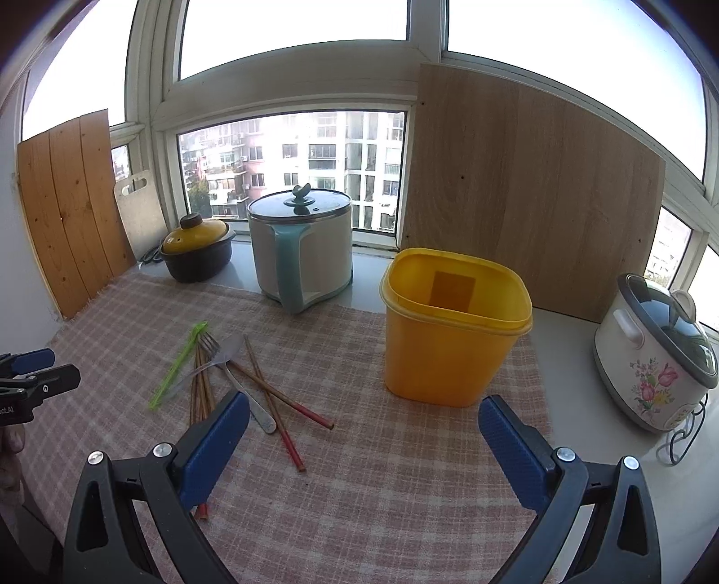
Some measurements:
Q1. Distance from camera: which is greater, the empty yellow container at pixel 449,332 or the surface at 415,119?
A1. the surface at 415,119

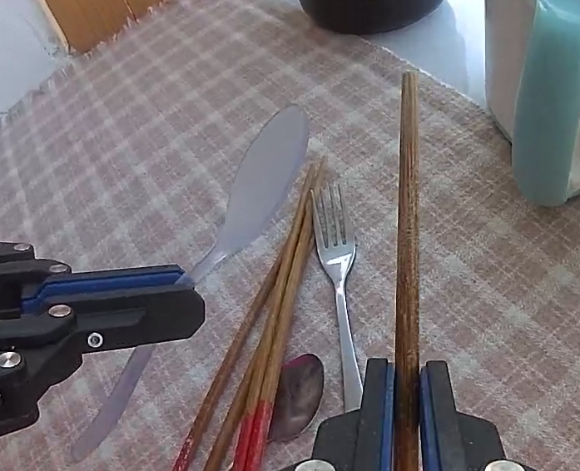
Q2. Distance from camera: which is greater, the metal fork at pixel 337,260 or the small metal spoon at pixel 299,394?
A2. the metal fork

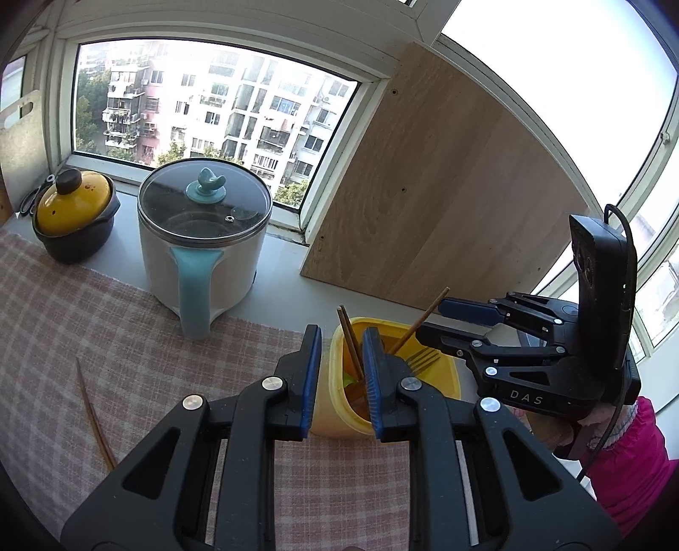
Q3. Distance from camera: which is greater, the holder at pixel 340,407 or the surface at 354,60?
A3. the surface at 354,60

